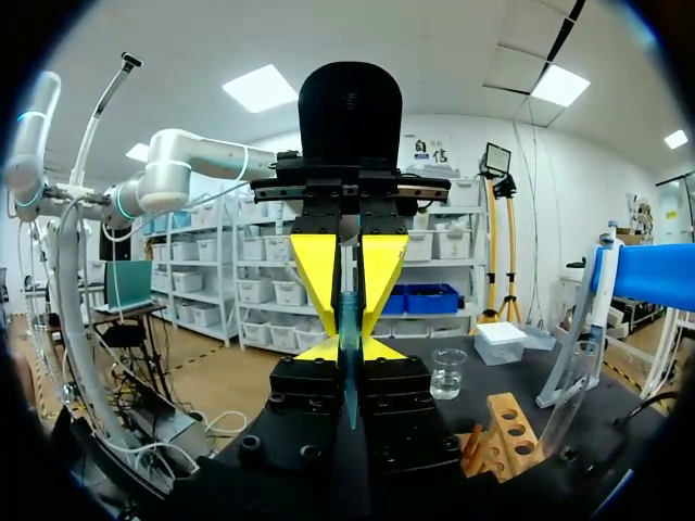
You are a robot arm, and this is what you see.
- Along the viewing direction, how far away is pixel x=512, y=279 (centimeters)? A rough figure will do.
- 161 cm or so.
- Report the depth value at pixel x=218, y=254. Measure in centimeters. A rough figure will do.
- The camera is 214 cm from pixel x=218, y=254.
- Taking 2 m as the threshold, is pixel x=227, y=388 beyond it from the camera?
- No
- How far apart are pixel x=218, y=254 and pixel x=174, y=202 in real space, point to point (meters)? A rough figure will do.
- Close to 2.03 m.
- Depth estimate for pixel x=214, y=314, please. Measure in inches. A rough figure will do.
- 99 in from the camera.
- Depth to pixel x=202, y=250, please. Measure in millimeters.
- Around 2227 mm.
